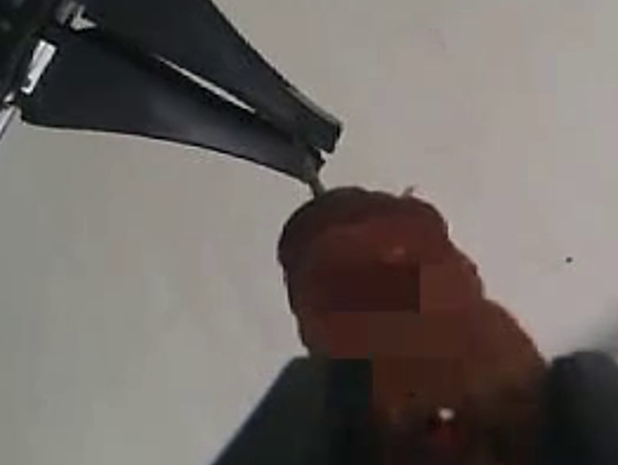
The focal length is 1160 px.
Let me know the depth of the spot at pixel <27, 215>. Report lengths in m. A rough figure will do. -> 0.54 metres
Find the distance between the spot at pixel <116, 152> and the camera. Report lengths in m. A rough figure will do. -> 0.51 metres
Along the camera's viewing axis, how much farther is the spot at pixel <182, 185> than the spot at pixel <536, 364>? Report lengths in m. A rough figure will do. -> 0.37 metres
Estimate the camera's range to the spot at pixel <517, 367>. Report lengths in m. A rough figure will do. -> 0.11 metres
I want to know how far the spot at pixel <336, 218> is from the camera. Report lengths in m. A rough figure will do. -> 0.13 metres
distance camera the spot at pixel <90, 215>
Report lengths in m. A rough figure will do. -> 0.51 metres
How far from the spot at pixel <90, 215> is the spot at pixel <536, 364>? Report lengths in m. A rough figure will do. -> 0.41 metres
